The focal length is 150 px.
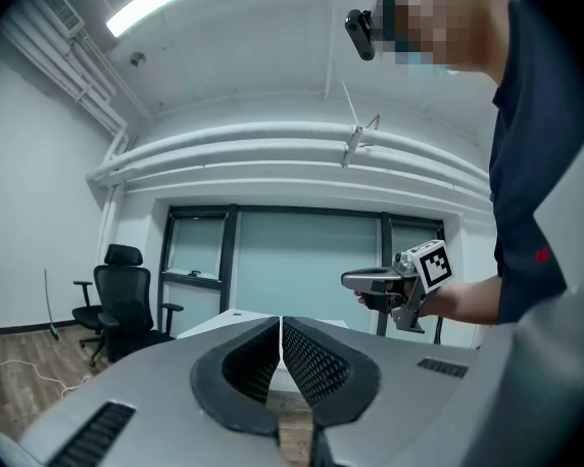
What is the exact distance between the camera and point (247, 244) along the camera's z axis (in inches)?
65.74

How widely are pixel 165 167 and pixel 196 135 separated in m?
0.596

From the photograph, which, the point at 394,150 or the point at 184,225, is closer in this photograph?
the point at 394,150

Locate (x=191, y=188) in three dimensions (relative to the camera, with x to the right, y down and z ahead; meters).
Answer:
(-1.089, -0.504, 1.456)

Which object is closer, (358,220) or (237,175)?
(237,175)

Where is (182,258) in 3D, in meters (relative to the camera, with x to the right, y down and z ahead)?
(-1.367, 0.300, 1.641)

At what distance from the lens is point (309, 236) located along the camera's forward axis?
168.1 cm

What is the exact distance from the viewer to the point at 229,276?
1.531m

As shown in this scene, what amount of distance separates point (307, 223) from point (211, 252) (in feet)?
3.811

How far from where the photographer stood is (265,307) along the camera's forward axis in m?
1.530

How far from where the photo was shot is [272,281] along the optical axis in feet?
5.203

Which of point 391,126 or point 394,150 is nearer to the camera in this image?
point 394,150

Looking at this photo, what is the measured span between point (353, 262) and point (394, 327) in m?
0.919

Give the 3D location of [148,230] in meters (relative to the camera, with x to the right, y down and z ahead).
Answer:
(-1.645, -0.052, 1.361)

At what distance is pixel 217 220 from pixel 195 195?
0.398m

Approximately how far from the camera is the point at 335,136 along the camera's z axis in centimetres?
94.7

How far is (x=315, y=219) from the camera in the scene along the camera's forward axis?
67.74 inches

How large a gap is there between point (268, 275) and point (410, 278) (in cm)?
150.8

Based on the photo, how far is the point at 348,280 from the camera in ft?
0.885

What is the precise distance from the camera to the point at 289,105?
5.312 ft

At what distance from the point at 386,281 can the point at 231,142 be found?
1.405 meters
